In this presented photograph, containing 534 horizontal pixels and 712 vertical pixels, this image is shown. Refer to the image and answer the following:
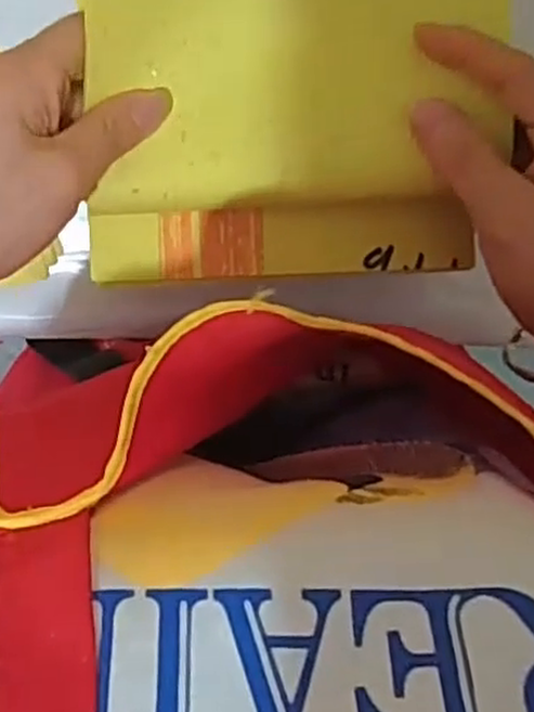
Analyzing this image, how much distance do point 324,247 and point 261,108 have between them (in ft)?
0.213

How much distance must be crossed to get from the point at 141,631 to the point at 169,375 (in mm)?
68

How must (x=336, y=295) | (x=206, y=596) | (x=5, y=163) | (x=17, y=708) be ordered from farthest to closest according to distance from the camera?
1. (x=336, y=295)
2. (x=5, y=163)
3. (x=206, y=596)
4. (x=17, y=708)

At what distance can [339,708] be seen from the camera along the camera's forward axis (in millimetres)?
166

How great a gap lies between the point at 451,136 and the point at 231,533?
0.165m

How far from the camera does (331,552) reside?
184 mm

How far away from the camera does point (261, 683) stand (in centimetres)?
16.8

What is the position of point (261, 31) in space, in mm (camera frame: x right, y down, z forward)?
(-2, -119, 283)

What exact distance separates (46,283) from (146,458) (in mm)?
216

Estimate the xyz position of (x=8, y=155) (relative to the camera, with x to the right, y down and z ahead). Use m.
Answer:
(-0.083, -0.064, 0.246)

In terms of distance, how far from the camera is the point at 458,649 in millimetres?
172

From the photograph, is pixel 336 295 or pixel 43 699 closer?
pixel 43 699

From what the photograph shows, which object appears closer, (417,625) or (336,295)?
(417,625)

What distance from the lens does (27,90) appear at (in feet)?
0.819

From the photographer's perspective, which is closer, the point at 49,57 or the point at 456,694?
the point at 456,694

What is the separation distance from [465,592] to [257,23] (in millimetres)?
203

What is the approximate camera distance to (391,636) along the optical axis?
17.5cm

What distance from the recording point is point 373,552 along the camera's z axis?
0.605 ft

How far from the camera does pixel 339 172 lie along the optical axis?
0.300 m

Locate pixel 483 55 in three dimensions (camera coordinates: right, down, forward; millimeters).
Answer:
(76, -105, 275)

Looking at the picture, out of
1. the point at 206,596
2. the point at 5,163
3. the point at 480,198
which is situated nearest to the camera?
the point at 206,596

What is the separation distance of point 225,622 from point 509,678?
5.6 cm

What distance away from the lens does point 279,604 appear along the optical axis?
0.175m
